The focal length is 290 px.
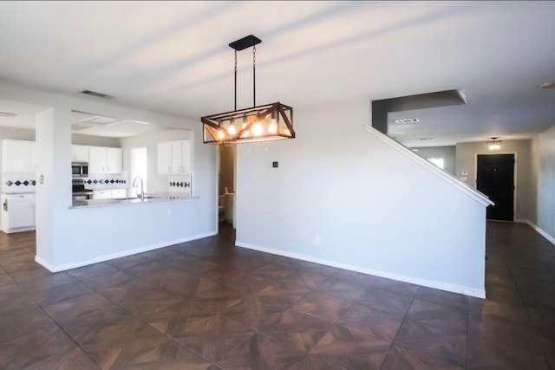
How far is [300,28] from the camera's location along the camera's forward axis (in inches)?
82.6

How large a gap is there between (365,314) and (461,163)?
313 inches

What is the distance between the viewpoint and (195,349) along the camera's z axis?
7.49 ft

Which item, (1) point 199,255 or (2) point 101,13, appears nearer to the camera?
(2) point 101,13

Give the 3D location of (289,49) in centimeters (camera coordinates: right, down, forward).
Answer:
(10, -117, 247)

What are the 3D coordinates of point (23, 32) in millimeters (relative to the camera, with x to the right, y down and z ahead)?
(-1931, -1162, 2180)

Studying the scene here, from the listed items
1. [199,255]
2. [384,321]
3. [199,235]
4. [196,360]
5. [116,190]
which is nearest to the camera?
[196,360]

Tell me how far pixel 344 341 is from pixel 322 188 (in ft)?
7.88

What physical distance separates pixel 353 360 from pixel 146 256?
3.75 meters

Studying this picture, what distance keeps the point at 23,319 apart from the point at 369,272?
12.9ft

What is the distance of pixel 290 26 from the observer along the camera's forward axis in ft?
6.81

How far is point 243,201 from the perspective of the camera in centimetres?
538

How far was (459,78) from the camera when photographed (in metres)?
3.14

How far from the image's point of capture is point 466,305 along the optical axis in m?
3.10

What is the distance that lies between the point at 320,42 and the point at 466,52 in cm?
131

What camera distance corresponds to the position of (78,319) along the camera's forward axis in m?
2.71

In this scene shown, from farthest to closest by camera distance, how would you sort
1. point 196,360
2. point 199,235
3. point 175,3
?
point 199,235
point 196,360
point 175,3

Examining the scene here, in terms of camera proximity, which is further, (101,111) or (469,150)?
(469,150)

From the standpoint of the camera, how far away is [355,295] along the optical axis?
10.9 ft

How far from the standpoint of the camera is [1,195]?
642 cm

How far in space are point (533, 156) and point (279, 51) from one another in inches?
337

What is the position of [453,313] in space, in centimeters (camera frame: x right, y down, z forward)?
(180, 131, 293)

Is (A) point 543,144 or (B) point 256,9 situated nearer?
(B) point 256,9
